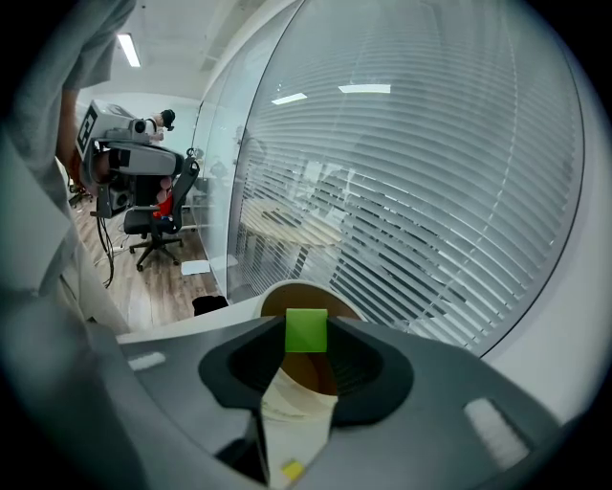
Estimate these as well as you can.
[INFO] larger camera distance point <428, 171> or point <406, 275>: point <406, 275>
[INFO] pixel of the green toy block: <306, 330>
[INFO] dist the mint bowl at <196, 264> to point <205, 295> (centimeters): no mint bowl in this image
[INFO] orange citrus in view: false
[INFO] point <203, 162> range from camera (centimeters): 119.2
